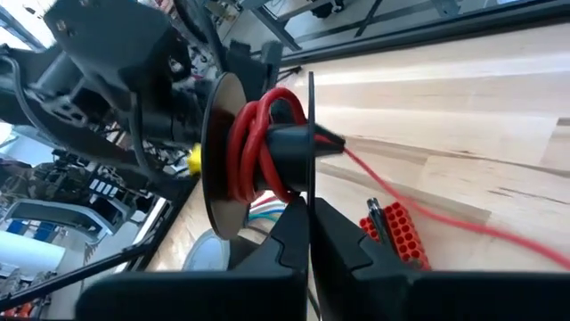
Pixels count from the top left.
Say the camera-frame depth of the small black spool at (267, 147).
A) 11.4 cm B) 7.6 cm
A) 11.4 cm
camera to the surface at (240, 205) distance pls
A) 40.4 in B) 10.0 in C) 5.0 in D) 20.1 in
C) 5.0 in
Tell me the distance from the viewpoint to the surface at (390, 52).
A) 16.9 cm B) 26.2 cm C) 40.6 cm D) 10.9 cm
C) 40.6 cm
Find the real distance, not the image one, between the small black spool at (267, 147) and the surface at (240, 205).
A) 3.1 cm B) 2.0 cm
A) 3.1 cm
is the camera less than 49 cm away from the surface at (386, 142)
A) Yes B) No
A) Yes
